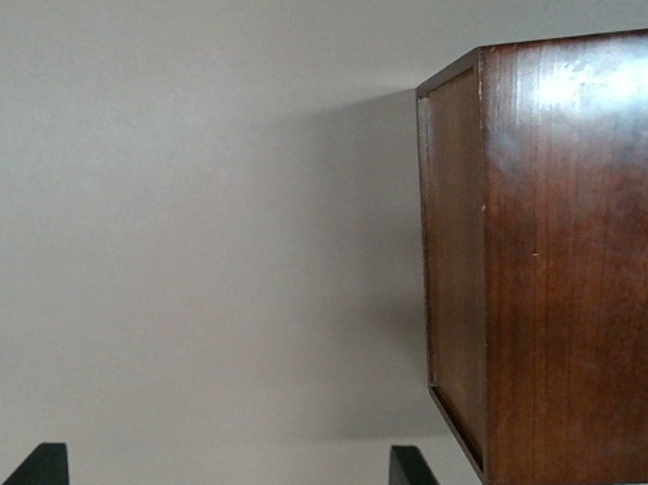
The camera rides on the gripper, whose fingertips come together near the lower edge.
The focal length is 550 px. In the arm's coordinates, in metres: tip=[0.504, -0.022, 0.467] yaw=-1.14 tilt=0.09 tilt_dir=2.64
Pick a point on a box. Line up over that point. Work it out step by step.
Box: at (576, 264)
Going straight down, the gripper lands at: (284, 264)
Error right in the picture ≈ 0.222 m
Error up in the picture ≈ 0.027 m
Picture right, in the arm's axes = (cos(yaw), sin(yaw)) = (cos(-1.14), sin(-1.14)) = (0.418, -0.909)
Picture up, in the arm's axes = (-sin(yaw), cos(yaw)) = (0.909, 0.418)
Move = error right × picture right + error up × picture up = 0.222 × (0.418, -0.909) + 0.027 × (0.909, 0.418) = (0.117, -0.191) m
New position = tip + move = (0.504, -0.022) + (0.117, -0.191) = (0.621, -0.213) m
Length of the move = √(0.117² + (-0.191)²) = 0.224 m
Lined up already (within 0.02 m)? 0.224 ≥ 0.02, so no
